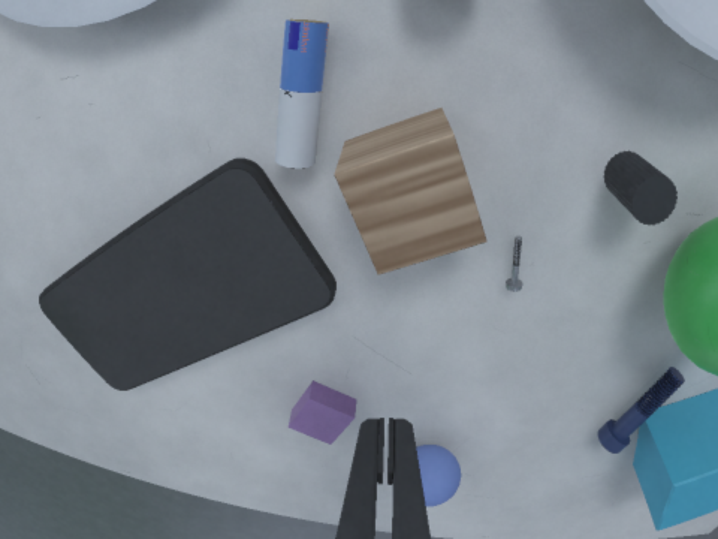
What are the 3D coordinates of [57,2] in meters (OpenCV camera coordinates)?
(-0.108, -0.095, 0.130)

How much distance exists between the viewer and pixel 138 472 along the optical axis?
0.30m

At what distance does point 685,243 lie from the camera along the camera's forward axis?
6.29 inches

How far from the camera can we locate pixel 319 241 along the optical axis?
19.2 centimetres

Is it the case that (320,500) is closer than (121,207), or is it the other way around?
(121,207)

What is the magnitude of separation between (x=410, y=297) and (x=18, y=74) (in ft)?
0.64

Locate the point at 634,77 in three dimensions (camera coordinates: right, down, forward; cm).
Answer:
(10.1, -7.0, 14.7)

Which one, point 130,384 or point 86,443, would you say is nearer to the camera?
point 130,384

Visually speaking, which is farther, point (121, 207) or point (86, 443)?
point (86, 443)

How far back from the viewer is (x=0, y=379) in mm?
261

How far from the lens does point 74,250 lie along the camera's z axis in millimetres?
202

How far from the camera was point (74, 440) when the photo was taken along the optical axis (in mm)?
286

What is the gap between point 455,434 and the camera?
0.814ft

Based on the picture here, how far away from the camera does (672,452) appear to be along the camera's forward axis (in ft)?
0.67

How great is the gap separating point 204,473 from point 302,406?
0.385 ft

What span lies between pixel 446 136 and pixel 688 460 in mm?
210

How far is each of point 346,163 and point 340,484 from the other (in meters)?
0.21
